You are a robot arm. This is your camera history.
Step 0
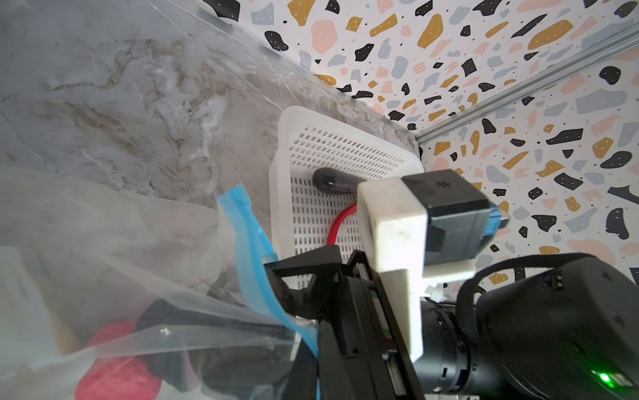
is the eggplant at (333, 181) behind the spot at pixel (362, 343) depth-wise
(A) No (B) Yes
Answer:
(B)
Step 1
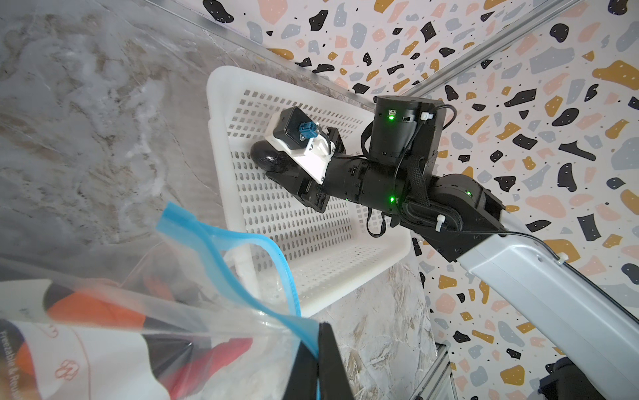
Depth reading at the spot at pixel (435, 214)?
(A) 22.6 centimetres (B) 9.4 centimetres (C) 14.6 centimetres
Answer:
(A)
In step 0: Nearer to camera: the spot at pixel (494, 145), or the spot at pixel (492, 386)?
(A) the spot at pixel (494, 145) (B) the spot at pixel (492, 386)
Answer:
(B)
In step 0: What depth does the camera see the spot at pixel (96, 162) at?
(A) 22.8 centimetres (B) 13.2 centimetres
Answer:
(A)
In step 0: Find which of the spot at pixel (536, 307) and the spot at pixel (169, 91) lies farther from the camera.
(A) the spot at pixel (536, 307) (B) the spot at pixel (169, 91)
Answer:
(B)
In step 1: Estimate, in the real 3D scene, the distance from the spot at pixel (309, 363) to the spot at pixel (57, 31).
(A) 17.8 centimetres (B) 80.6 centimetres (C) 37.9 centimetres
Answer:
(C)
